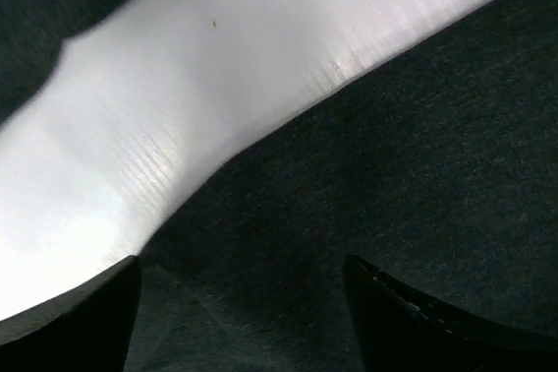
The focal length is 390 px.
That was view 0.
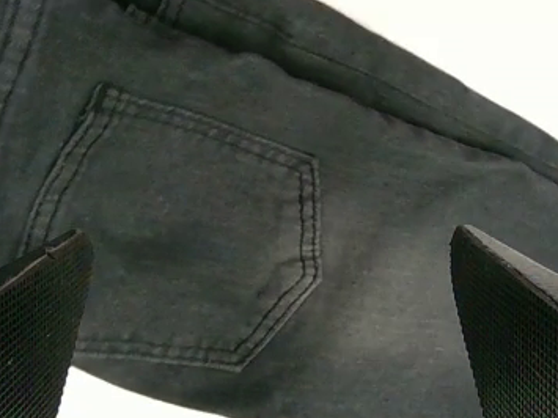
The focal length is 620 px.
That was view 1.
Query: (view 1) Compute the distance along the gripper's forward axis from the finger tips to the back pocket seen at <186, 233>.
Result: Roughly 2.8 inches.
